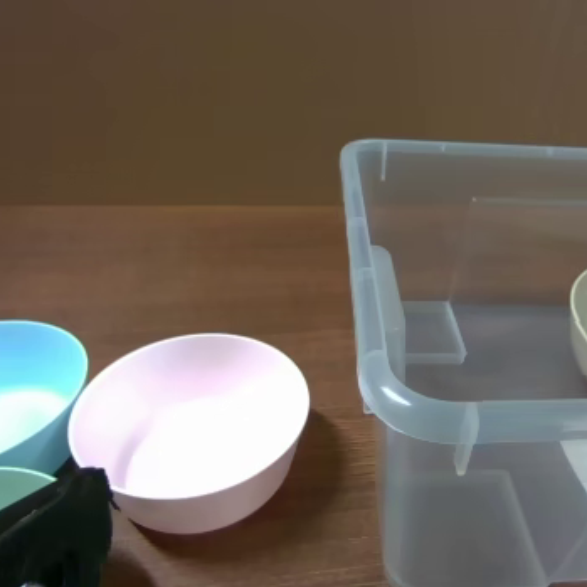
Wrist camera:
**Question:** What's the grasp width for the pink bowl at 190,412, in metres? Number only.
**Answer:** 0.113

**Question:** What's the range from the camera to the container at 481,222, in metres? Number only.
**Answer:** 0.410

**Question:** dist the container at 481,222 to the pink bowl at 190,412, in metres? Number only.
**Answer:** 0.243

